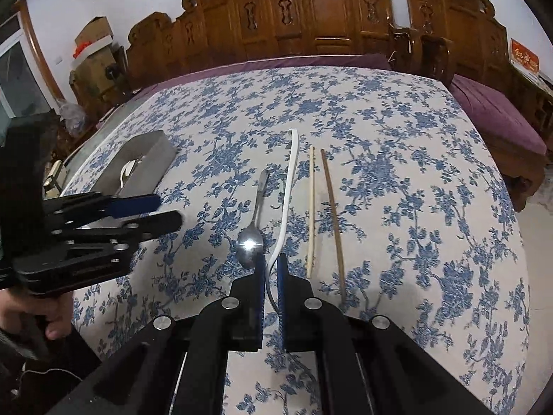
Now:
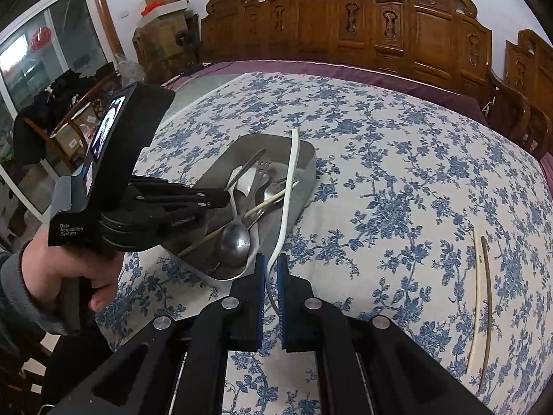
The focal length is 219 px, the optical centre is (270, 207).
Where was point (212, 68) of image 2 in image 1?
[140, 94]
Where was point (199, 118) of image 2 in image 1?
[117, 139]
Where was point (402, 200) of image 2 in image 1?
[236, 147]
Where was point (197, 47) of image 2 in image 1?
[126, 77]
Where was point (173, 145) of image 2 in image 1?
[99, 164]
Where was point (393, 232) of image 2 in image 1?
[221, 170]
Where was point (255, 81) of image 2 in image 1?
[160, 98]
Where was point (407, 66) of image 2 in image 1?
[309, 44]
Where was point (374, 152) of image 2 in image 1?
[225, 121]
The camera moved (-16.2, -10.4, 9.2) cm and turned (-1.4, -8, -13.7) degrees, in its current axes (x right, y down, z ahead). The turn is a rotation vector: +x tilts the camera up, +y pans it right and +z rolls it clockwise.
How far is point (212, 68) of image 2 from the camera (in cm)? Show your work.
Match in image 1: (140, 94)
Lens distortion: too large to triangulate
Estimated depth ≈ 135.0 cm
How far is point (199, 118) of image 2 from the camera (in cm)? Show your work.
Match in image 1: (117, 139)
Lens distortion: too large to triangulate
Estimated depth ≈ 51.4 cm
